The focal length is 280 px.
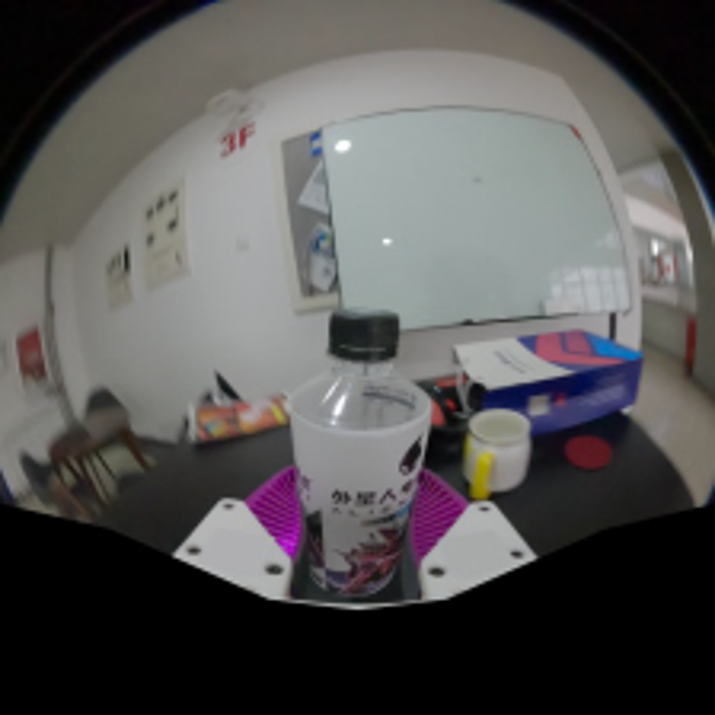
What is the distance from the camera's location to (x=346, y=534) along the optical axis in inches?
4.10

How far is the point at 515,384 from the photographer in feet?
1.266

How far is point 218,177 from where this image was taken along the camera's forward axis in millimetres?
1300

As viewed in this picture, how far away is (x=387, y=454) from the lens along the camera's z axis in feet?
0.297

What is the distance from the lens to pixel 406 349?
1350 mm

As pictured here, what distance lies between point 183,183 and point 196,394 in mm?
1528

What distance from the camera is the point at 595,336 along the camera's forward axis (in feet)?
1.657

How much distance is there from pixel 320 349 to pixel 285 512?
1.385 metres

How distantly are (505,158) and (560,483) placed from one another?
1.050m

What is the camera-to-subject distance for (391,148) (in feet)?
2.652

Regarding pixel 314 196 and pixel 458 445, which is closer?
pixel 458 445

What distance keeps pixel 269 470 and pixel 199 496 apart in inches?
5.41

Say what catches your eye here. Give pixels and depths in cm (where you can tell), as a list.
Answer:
- clear plastic bottle (359, 432)
- large whiteboard (480, 218): 79.0 cm
- chair (97, 448)
- yellow cup (499, 448): 28.6 cm
- blue box (550, 375): 38.5 cm
- dark table (592, 496)

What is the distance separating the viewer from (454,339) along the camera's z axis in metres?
1.290

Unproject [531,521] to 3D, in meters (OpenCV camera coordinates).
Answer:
(0.204, 0.194, 0.234)

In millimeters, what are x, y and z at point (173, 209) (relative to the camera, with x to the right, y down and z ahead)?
(-1278, -1024, 1404)

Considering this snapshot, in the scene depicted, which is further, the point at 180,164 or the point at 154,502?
the point at 180,164

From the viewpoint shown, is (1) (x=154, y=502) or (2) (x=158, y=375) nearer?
(1) (x=154, y=502)
